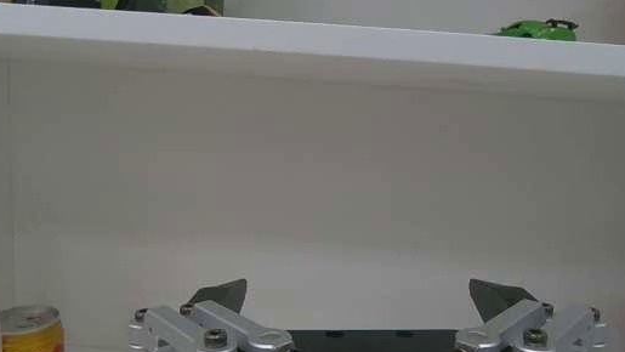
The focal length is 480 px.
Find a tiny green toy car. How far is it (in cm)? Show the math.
Pixel: (552, 29)
Opposite edges: (508, 26), (575, 31)
Apparent size = √((575 - 508)² + (31 - 26)²) = 67 px
Actual size ≈ 4.5 cm
Distance = focal length × actual size / apparent size = 480 × 4.5 / 67 = 32.2 cm
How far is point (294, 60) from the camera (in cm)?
32.1
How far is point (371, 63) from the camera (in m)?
0.312
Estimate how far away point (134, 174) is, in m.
0.535
